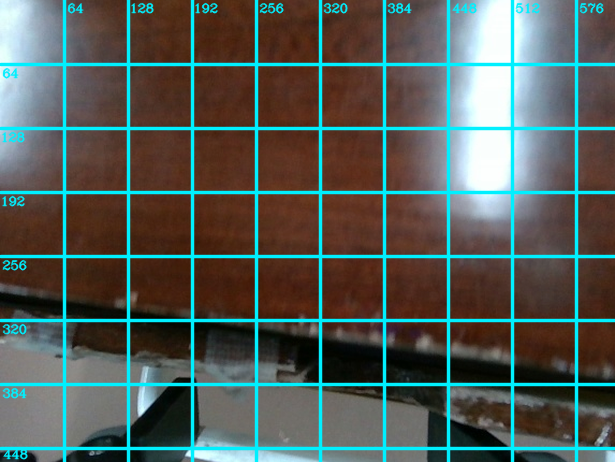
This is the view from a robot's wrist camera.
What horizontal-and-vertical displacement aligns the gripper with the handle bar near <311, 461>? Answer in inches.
You'd go 0.4 inches left and 2.9 inches down.
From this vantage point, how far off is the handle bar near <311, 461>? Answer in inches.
Roughly 9.7 inches from the viewpoint.
